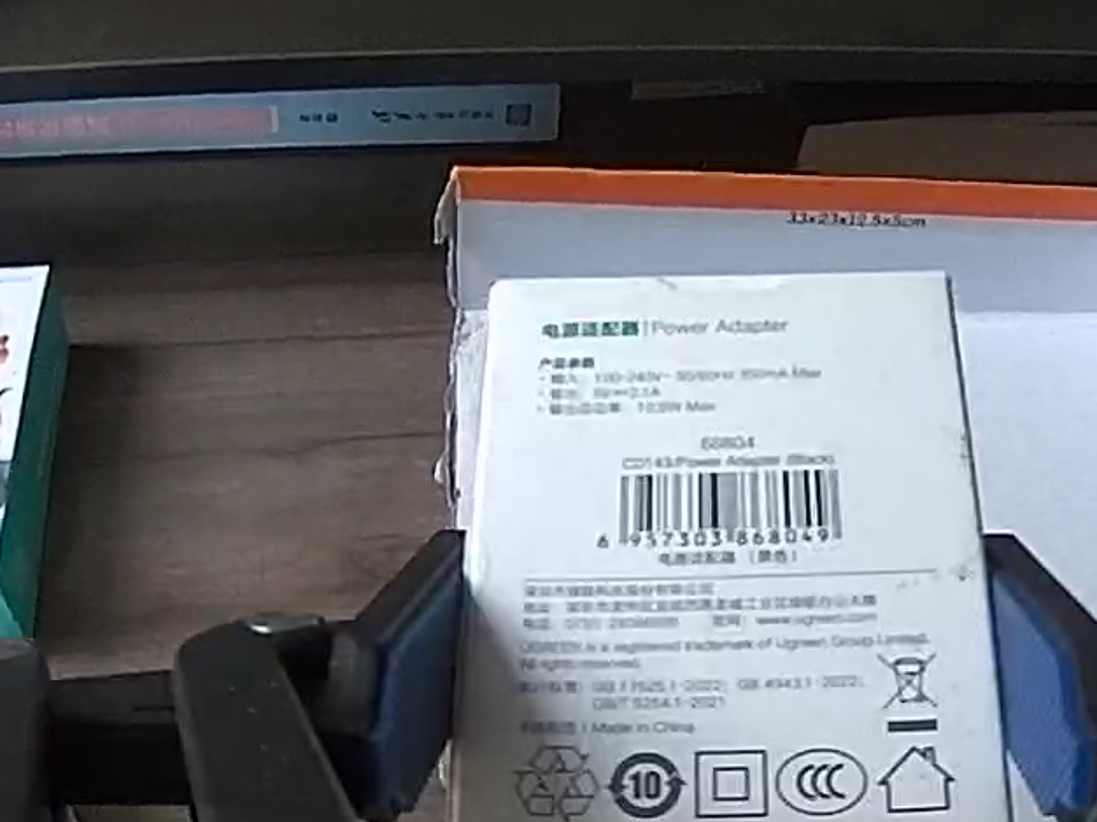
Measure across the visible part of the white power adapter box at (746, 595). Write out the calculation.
Physical size ≈ 5.5 cm
Opposite edges: (469, 599), (988, 593)
Size in the image = sqrt((988 - 469)^2 + (599 - 593)^2) = 519 px
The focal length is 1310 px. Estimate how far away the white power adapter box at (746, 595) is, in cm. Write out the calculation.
Distance from the camera = focal length * physical size / size in the image = 1310 * 5.5 / 519 = 13.9 cm
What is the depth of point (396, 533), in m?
0.311
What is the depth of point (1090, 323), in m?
0.400
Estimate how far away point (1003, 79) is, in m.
0.379
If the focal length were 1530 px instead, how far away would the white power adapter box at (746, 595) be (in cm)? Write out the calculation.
Distance from the camera = focal length * physical size / size in the image = 1530 * 5.5 / 519 = 16.2 cm
